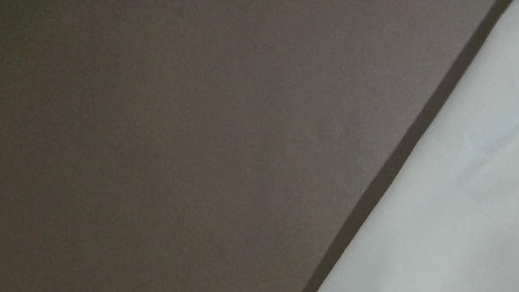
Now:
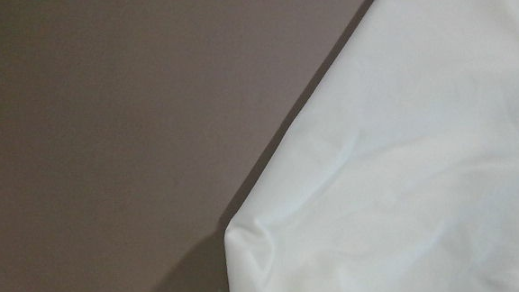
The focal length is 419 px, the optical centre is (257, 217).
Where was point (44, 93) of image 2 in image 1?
[30, 115]
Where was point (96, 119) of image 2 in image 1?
[107, 154]
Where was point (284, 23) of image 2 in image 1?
[387, 19]
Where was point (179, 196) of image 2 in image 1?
[228, 272]
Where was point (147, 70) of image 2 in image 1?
[186, 83]
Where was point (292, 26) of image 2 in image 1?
[399, 23]
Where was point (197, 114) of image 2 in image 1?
[259, 149]
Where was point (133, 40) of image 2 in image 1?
[168, 39]
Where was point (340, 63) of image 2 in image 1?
[468, 76]
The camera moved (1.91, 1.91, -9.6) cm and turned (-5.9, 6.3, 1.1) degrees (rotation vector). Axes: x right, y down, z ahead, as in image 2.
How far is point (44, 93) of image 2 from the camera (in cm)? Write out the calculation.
Same point in image 1: (30, 115)
Lens distortion: small
Without the rotation = (30, 115) rotated by (5.9, -6.3, -1.1) degrees = (-45, 64)
Disparity in x = -45 − 44 = -89 px
Pixels from centre = -45 − 257 = -302 px
Depth = (focal length × move right − pixels from centre × move ahead) ÷ disparity = (419 × 1.91 − (-302) × (-9.6)) ÷ (-89) = (800.29 − 2899.2) ÷ (-89) = -2098.91 ÷ (-89) = 23.6 cm
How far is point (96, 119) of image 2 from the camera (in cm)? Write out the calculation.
Same point in image 1: (107, 154)
Lens distortion: small
Without the rotation = (107, 154) rotated by (5.9, -6.3, -1.1) degrees = (47, 108)
Disparity in x = 47 − 96 = -49 px
Pixels from centre = 47 − 257 = -210 px
Depth = (focal length × move right − pixels from centre × move ahead) ÷ disparity = (419 × 1.91 − (-210) × (-9.6)) ÷ (-49) = (800.29 − 2016) ÷ (-49) = -1215.71 ÷ (-49) = 24.8 cm
